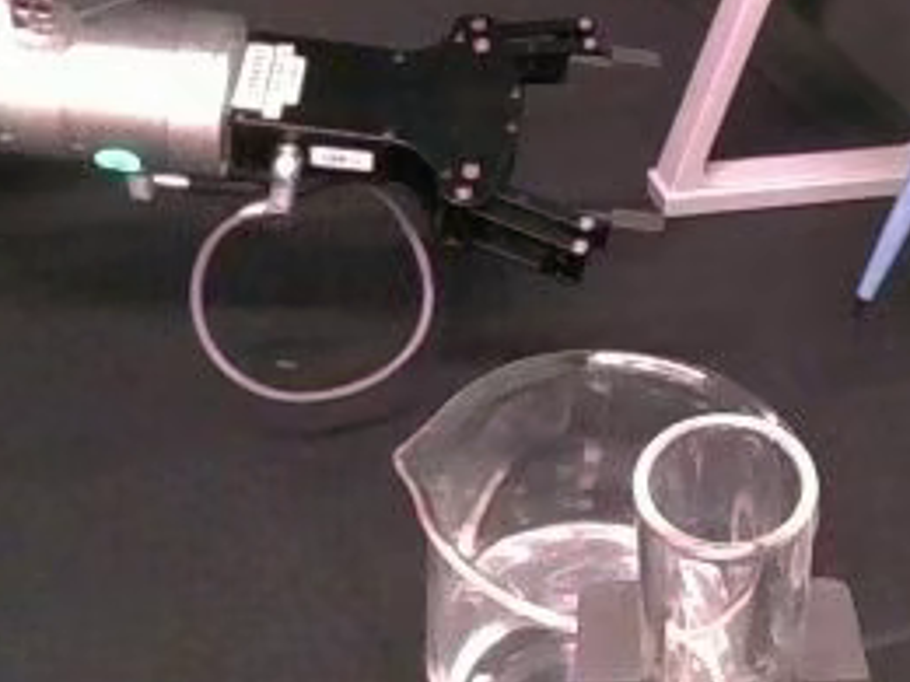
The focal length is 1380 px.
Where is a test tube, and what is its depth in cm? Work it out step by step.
Pixel: (726, 480)
Endpoints: (645, 661), (799, 661)
Apparent span = 799 - 645 = 154 px
Actual span ≈ 1.6 cm
Depth = focal length × actual span / apparent span = 1380 × 1.6 / 154 = 14.3 cm
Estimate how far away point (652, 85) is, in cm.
74.5
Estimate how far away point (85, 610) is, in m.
0.419
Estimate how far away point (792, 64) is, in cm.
78.1
